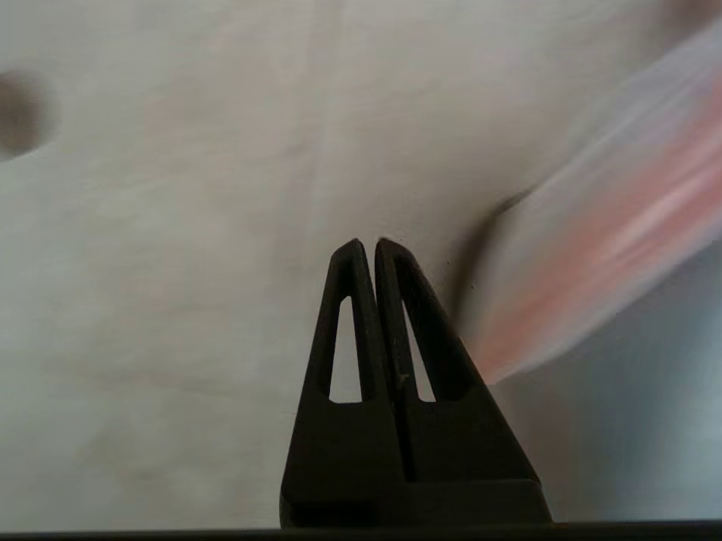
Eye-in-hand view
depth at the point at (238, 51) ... 362 mm.
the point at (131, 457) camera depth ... 387 mm.
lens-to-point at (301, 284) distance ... 388 mm.
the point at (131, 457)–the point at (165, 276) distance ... 154 mm.
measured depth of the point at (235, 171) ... 372 mm.
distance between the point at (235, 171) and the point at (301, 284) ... 101 mm.
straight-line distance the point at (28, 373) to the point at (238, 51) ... 301 mm.
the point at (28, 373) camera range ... 369 mm.
